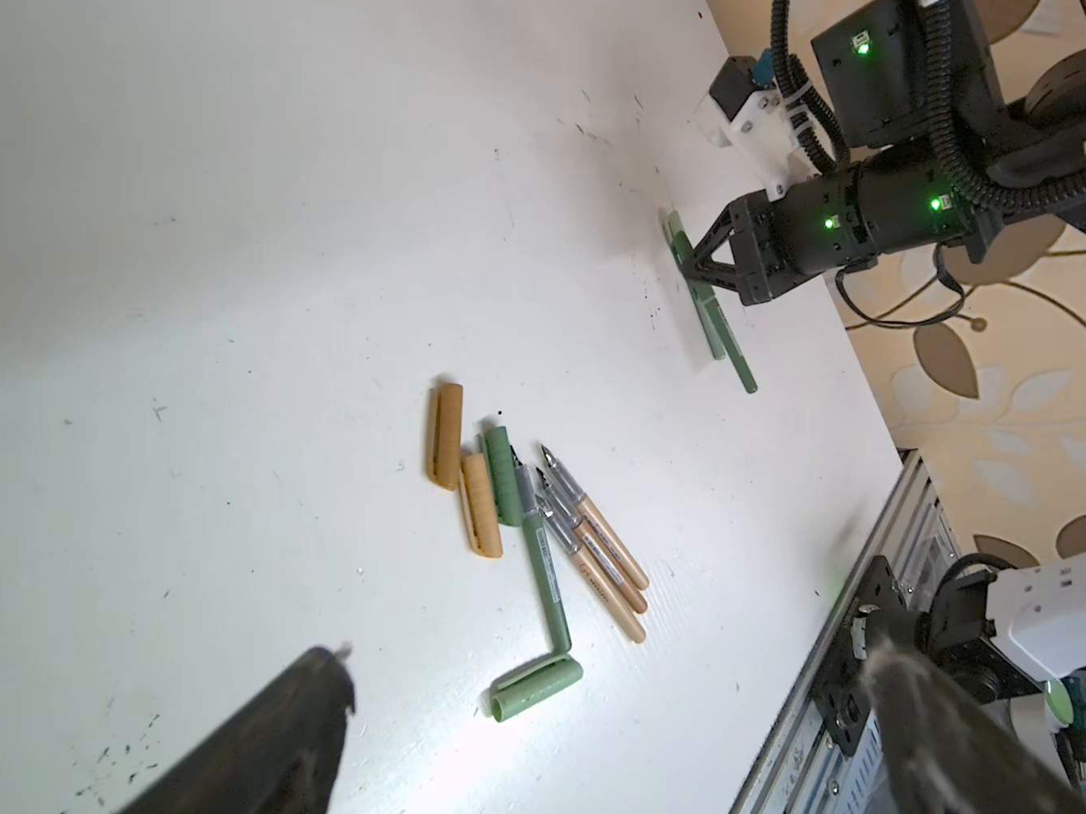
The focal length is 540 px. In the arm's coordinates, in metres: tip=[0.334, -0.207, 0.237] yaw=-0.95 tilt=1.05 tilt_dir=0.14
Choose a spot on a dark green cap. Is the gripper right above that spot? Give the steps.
Dark green cap: pixel (500, 477)
Going straight down, the gripper lands at: (306, 646)
Error right in the picture ~ 0.087 m
Error up in the picture ~ 0.085 m
Picture right, in the arm's axes = (cos(yaw), sin(yaw)) = (cos(-0.95), sin(-0.95)) = (0.582, -0.813)
Picture up, in the arm's axes = (-sin(yaw), cos(yaw)) = (0.813, 0.582)
Move = error right * picture right + error up * picture up = 0.087 * (0.582, -0.813) + 0.085 * (0.813, 0.582) = (0.120, -0.021) m
Target = tip + move = (0.334, -0.207) + (0.120, -0.021) = (0.454, -0.228) m
Distance to move = sqrt(0.120**2 + (-0.021)**2) = 0.122 m
Lined up (within 0.02 m)? 0.122 >= 0.02, so no
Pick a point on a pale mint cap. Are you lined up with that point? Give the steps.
Pale mint cap: pixel (536, 690)
Going straight down, the gripper lands at: (306, 646)
Error right in the picture ~ 0.122 m
Error up in the picture ~ -0.023 m
Picture right, in the arm's axes = (cos(yaw), sin(yaw)) = (cos(-0.95), sin(-0.95)) = (0.582, -0.813)
Picture up, in the arm's axes = (-sin(yaw), cos(yaw)) = (0.813, 0.582)
Move = error right * picture right + error up * picture up = 0.122 * (0.582, -0.813) + (-0.023) * (0.813, 0.582) = (0.052, -0.113) m
Target = tip + move = (0.334, -0.207) + (0.052, -0.113) = (0.386, -0.320) m
Distance to move = sqrt(0.052**2 + (-0.113)**2) = 0.124 m
Lined up (within 0.02 m)? 0.124 >= 0.02, so no
